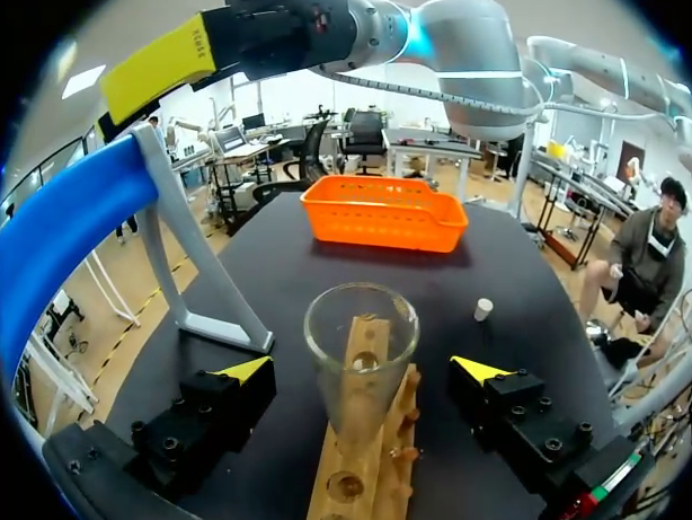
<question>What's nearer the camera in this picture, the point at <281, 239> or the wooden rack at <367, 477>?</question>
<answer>wooden rack at <367, 477></answer>
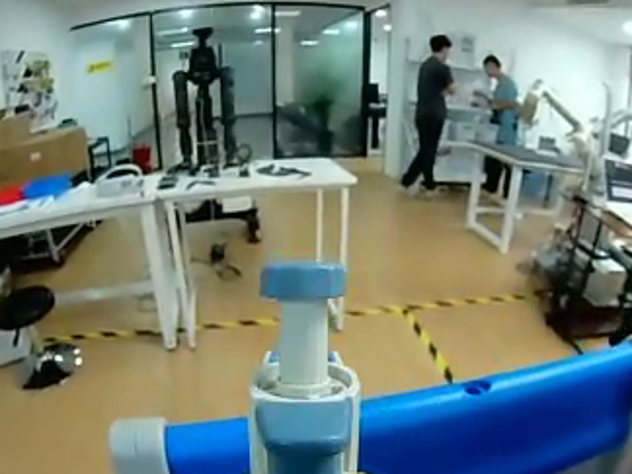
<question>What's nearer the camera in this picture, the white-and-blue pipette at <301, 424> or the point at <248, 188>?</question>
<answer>white-and-blue pipette at <301, 424></answer>
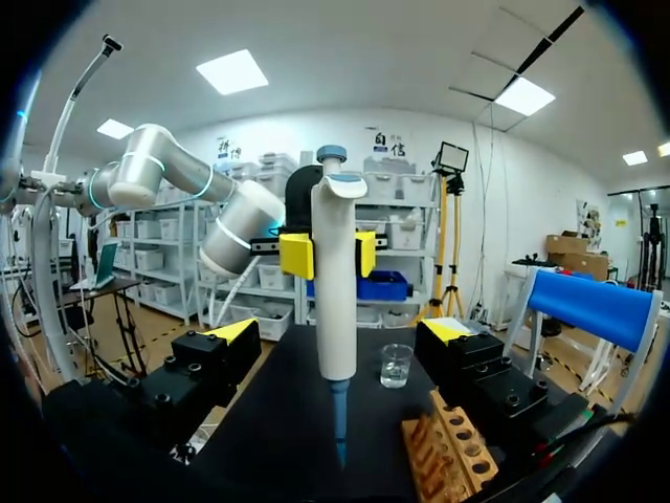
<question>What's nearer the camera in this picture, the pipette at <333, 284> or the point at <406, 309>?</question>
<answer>pipette at <333, 284></answer>
